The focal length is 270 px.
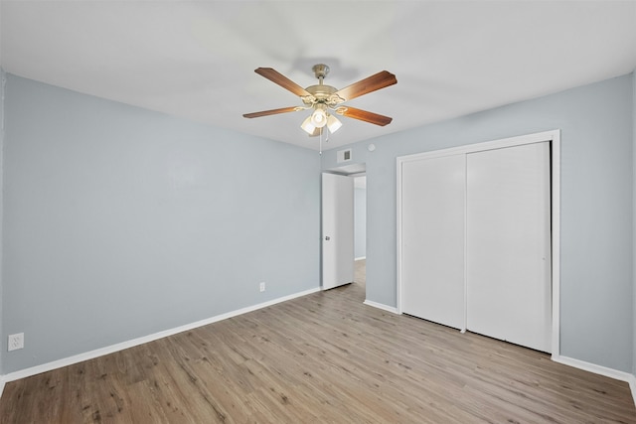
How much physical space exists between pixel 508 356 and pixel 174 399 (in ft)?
9.78

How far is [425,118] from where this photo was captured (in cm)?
324

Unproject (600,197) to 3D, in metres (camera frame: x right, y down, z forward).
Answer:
(2.45, -0.13, 2.33)

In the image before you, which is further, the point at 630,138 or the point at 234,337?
the point at 234,337

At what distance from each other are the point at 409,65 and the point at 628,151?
6.42 ft

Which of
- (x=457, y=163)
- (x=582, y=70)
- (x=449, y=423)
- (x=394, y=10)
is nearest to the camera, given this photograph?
(x=394, y=10)

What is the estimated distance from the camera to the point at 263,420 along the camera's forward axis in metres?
1.82

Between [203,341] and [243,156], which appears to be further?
[243,156]

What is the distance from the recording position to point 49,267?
2.36m

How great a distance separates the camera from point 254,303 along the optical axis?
386 centimetres

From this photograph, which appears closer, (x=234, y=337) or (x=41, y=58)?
(x=41, y=58)

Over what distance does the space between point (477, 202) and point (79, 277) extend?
163 inches

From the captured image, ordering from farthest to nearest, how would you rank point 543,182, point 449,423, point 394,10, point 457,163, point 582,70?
point 457,163
point 543,182
point 582,70
point 449,423
point 394,10

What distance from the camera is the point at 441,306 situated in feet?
11.0

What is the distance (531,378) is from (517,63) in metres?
2.55

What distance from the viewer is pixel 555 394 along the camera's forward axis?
81.1 inches

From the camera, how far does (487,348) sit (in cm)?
277

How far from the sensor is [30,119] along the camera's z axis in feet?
7.48

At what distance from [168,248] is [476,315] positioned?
361 centimetres

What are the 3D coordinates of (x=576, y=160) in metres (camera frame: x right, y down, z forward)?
(2.35, -0.47, 2.44)

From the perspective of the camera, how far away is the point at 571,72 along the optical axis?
85.4 inches

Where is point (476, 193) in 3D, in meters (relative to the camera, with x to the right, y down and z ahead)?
(1.82, -0.22, 3.07)

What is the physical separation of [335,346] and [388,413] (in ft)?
3.24
